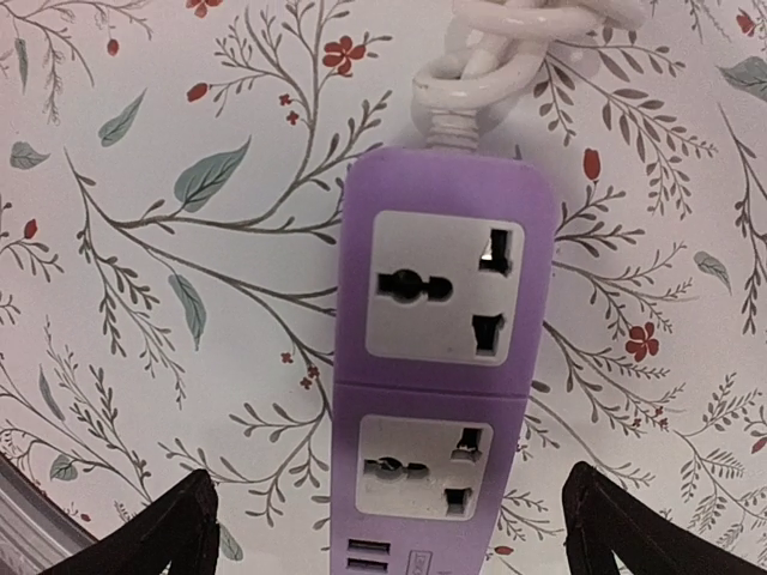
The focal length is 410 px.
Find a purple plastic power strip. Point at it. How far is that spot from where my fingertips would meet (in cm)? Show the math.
Where the fingertips would meet: pixel (390, 496), depth: about 9.3 cm
Purple plastic power strip: pixel (392, 180), depth: about 8.7 cm
Ahead = object depth - fingertip depth = 8.7 - 9.3 = -0.6 cm
Right of the fingertips: about 0.0 cm
Down from the fingertips: about -7.6 cm
Total distance = sqrt(ahead^2 + right^2 + down^2) = sqrt((-0.6)^2 + 0.0^2 + (-7.6)^2) = 7.6 cm
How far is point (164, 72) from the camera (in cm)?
11.5
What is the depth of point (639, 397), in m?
0.12
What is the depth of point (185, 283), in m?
0.13
